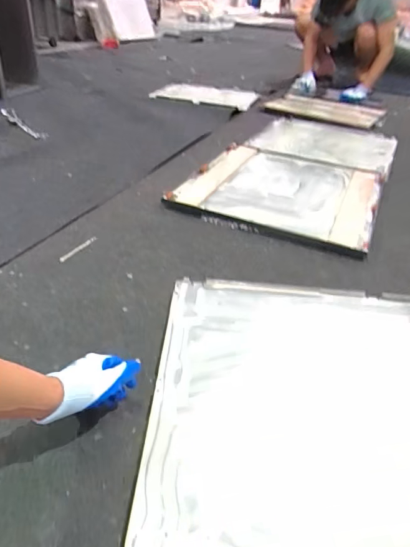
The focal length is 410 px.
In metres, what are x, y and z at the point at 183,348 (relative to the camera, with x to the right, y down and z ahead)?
(-0.038, 0.132, 0.711)

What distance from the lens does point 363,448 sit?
0.59 m

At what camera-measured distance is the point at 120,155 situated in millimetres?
1370

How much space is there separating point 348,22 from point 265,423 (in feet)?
7.87

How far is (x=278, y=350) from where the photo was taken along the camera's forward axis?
2.411ft

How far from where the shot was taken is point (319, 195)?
1.22m

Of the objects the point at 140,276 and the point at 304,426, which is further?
the point at 140,276

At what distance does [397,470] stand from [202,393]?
11.69 inches

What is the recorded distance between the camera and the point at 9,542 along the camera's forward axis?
1.508 ft

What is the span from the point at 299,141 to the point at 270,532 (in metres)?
1.56

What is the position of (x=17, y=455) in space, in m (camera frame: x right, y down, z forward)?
(-0.249, 0.242, 0.538)

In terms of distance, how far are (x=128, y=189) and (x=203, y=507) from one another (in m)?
0.94

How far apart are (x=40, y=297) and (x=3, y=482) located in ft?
1.21

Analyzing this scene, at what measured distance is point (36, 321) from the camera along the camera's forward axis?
2.418 ft

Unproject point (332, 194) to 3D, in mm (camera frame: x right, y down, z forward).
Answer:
(390, -241, 1243)

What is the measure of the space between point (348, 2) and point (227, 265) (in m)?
1.95

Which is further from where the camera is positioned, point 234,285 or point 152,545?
point 234,285

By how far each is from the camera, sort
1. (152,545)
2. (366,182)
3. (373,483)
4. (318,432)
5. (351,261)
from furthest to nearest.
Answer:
(366,182) → (351,261) → (318,432) → (373,483) → (152,545)

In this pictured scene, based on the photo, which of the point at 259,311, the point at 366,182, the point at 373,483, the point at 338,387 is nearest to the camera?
the point at 373,483

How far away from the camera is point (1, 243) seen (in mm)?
947

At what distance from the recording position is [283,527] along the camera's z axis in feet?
1.62

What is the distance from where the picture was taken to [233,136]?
1816 millimetres
